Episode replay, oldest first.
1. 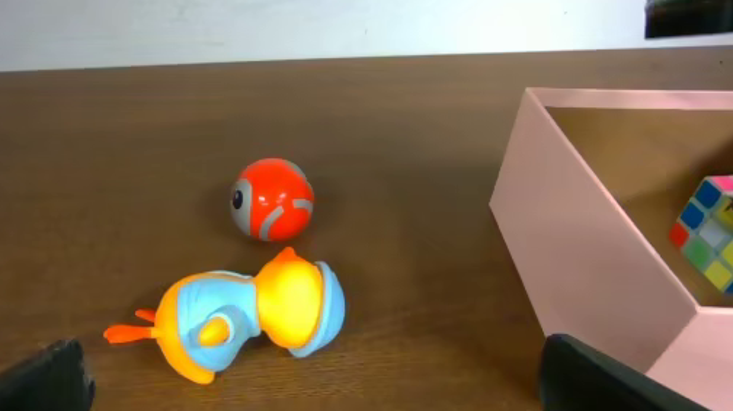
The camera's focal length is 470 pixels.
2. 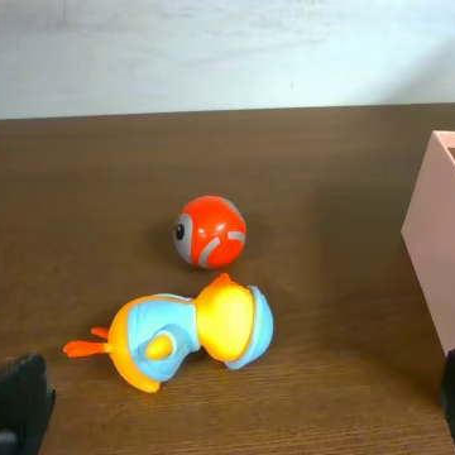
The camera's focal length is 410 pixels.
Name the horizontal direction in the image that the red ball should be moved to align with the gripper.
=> right
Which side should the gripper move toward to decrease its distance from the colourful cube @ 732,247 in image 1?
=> right
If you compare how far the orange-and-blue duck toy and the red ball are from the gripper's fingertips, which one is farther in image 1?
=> red ball
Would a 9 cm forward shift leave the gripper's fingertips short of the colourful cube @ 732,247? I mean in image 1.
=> yep
